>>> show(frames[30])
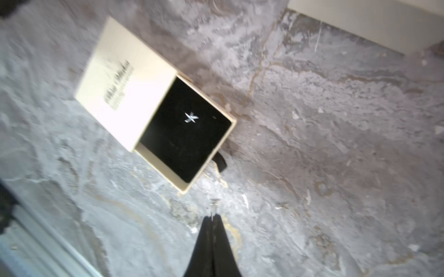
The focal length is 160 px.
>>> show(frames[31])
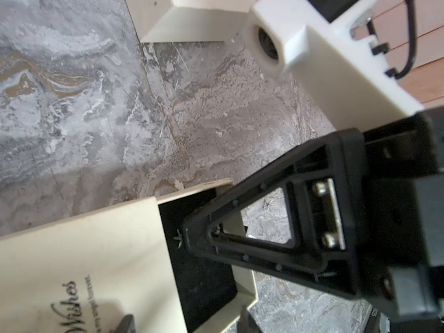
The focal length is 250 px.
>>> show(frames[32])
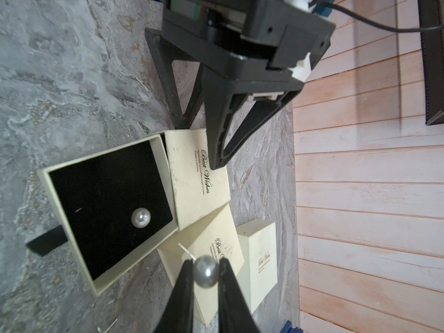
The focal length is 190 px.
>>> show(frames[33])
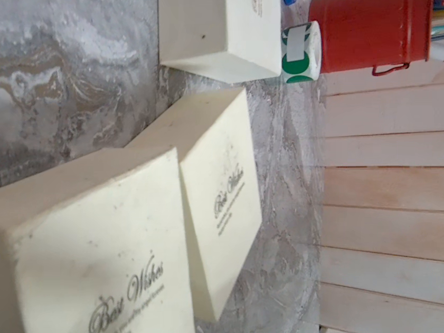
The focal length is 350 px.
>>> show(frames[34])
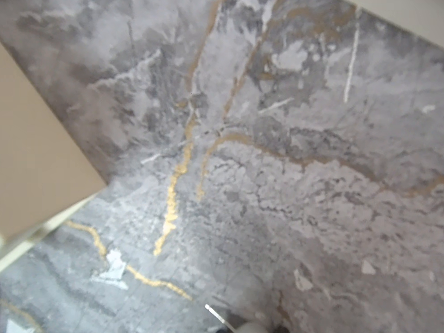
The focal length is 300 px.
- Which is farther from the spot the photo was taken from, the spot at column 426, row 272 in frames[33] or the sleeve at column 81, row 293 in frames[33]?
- The spot at column 426, row 272 in frames[33]
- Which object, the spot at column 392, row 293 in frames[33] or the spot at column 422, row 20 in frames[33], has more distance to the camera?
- The spot at column 392, row 293 in frames[33]
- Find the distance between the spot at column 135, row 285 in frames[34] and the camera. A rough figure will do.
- Approx. 10 cm
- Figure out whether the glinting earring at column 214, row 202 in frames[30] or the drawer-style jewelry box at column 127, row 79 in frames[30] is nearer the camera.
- The drawer-style jewelry box
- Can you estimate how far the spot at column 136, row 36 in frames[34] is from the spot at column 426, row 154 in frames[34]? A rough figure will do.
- Approx. 8 cm
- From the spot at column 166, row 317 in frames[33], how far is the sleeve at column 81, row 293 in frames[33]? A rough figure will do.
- Approx. 5 cm
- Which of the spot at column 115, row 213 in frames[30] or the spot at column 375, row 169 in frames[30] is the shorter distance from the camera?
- The spot at column 375, row 169 in frames[30]
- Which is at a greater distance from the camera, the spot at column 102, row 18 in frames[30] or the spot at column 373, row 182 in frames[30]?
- The spot at column 102, row 18 in frames[30]
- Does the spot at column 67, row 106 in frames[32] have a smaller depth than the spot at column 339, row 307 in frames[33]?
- Yes
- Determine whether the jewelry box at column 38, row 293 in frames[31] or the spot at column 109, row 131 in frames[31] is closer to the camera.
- The jewelry box at column 38, row 293 in frames[31]
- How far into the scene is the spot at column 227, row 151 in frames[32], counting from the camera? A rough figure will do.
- Approx. 14 cm
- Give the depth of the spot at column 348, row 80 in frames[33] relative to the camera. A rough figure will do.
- Approx. 70 cm
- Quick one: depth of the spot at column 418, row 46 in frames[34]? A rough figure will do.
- Approx. 7 cm
